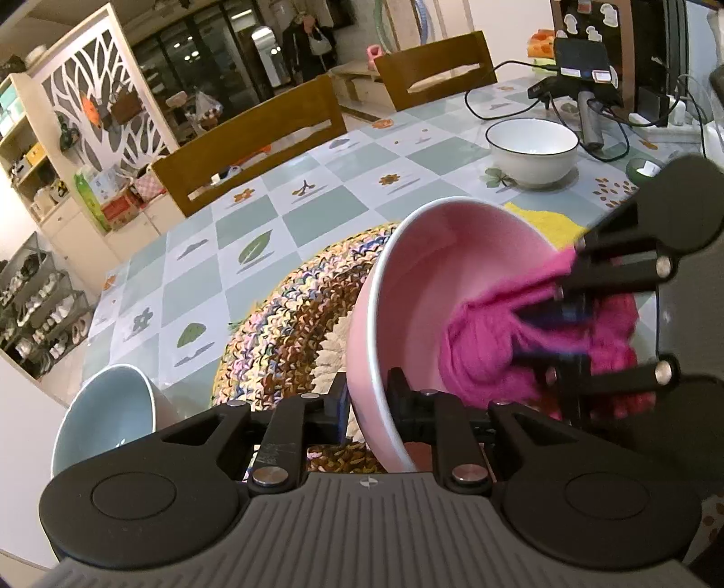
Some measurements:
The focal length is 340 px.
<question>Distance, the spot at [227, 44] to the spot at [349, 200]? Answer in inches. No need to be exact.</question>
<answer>~190 inches</answer>
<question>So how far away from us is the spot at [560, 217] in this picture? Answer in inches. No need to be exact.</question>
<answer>Close to 10 inches.</answer>
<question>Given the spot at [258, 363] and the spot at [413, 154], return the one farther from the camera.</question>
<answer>The more distant is the spot at [413, 154].</answer>
